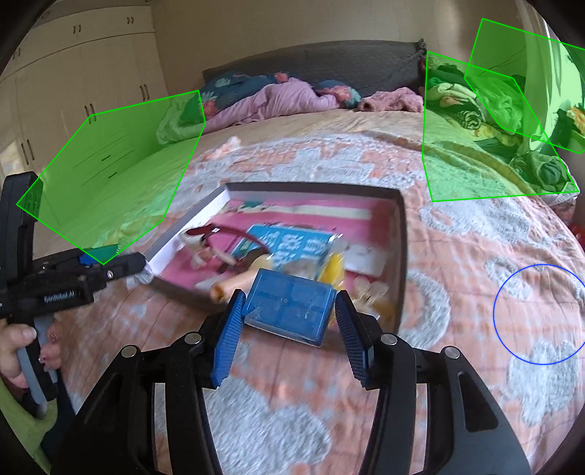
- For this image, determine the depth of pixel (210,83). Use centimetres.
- 123.0 cm
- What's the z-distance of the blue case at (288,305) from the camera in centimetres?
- 10.6 cm
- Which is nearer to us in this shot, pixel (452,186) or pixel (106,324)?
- Pixel (106,324)
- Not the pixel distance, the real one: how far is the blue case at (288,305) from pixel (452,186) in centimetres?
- 41.2 cm
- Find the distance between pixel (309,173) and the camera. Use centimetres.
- 45.2 cm
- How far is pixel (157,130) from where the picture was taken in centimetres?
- 136.9 cm
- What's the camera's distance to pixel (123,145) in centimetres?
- 175.1 cm
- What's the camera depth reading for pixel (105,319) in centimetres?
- 21.9 cm
